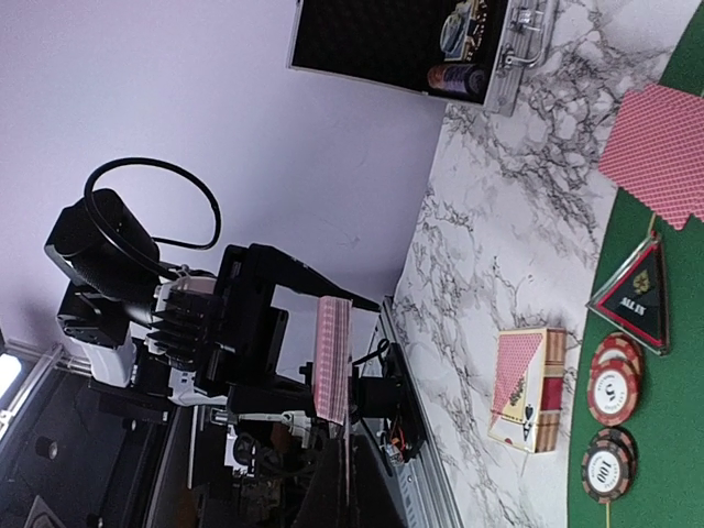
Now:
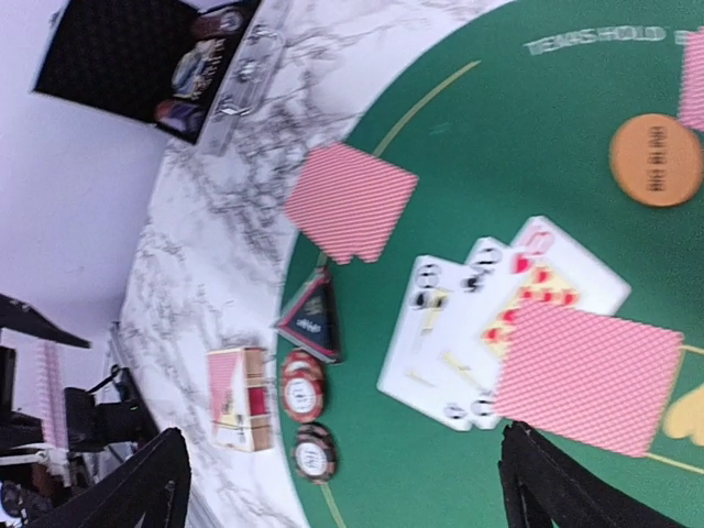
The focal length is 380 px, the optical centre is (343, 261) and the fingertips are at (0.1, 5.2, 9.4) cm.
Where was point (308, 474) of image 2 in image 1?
[594, 489]
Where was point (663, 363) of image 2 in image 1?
out of view
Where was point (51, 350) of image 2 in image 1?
[343, 309]
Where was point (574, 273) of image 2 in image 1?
out of view
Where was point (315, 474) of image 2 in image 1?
[601, 490]
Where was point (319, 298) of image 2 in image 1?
[645, 273]
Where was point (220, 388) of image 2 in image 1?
[511, 375]
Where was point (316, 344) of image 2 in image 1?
[638, 330]
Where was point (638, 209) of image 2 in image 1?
out of view
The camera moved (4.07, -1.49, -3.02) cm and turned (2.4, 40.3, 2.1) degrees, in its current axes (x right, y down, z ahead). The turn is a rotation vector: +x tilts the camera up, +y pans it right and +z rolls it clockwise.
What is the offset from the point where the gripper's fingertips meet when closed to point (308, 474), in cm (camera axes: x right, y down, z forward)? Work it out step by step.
Match in image 1: (594, 489)
Lens distortion: too large to triangulate
Depth by eye: about 25.2 cm
Right of the camera: about -2.6 cm
Down from the camera: about 15.9 cm
Offset = (right, down, depth) - fingertips = (-2.6, 15.9, 25.2) - (0.1, 5.2, 9.4) = (-2.7, 10.7, 15.8) cm
Is that point where the fingertips would close? no
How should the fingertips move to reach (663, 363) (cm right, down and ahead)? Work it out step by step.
Match in image 1: out of view, so can't triangulate
Depth by eye: about 12.9 cm
Right of the camera: about 15.0 cm
Down from the camera: about 4.8 cm
Offset = (right, down, depth) - fingertips = (15.0, 4.8, 12.9) - (0.1, 5.2, 9.4) = (14.9, -0.4, 3.5) cm
Is that point where the fingertips would close? no
